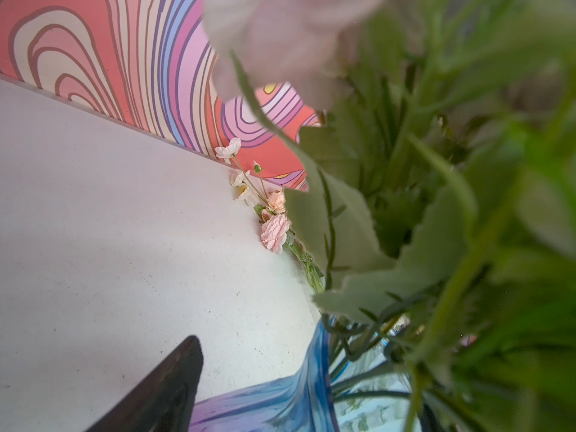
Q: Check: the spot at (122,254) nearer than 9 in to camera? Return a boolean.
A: False
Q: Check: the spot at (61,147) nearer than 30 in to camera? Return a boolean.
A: True
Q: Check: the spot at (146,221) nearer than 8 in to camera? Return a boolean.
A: False
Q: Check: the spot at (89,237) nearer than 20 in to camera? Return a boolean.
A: True
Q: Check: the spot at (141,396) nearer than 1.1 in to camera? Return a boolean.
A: False
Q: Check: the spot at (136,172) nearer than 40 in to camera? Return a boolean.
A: True
